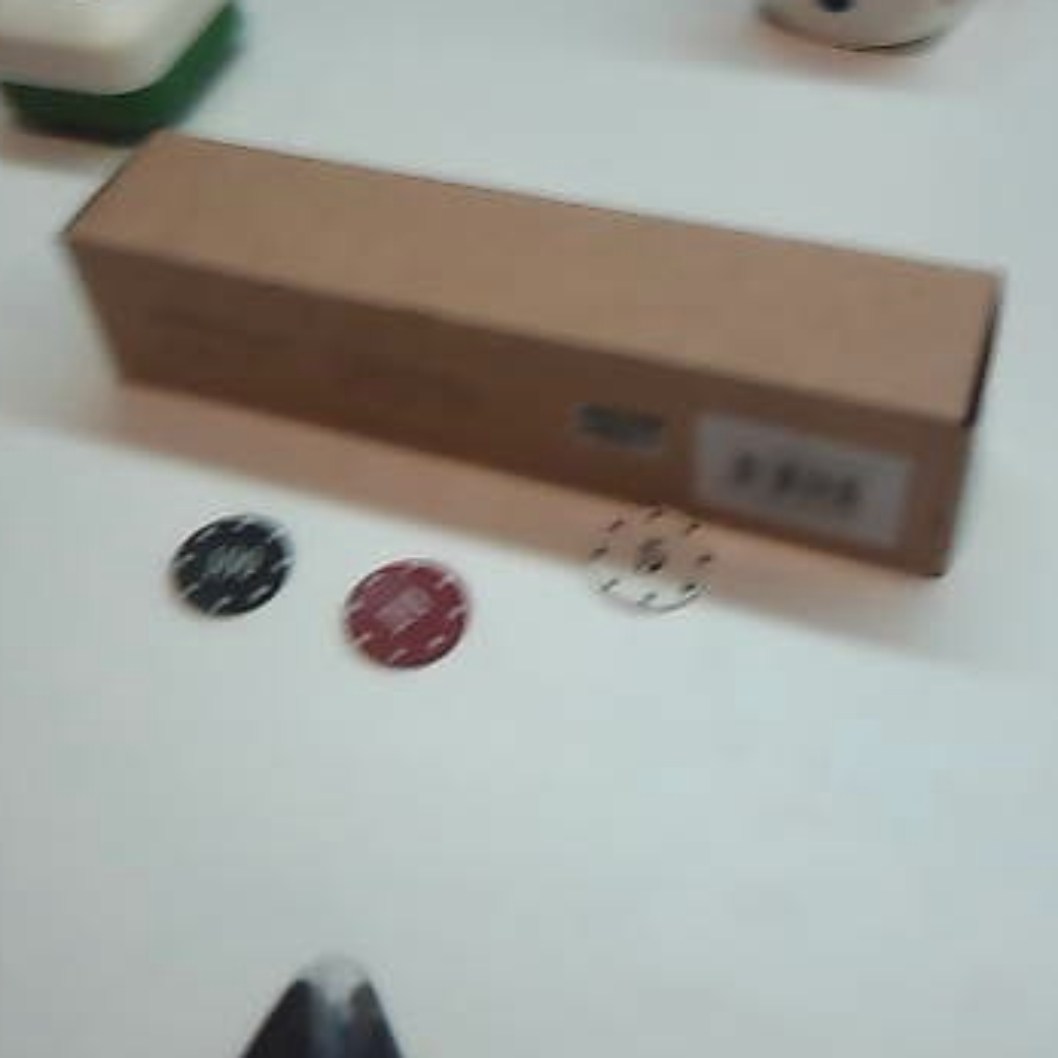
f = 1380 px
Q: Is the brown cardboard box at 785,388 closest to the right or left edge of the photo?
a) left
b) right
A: b
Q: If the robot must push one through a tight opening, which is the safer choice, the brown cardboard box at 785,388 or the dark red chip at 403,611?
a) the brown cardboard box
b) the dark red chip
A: b
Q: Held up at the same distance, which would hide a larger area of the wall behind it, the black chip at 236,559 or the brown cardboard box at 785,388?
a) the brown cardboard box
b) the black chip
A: a
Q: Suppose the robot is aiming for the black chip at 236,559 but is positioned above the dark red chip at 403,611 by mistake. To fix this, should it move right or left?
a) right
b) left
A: b
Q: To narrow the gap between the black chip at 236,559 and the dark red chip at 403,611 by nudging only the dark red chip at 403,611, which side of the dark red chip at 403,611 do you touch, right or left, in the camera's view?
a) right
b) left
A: a
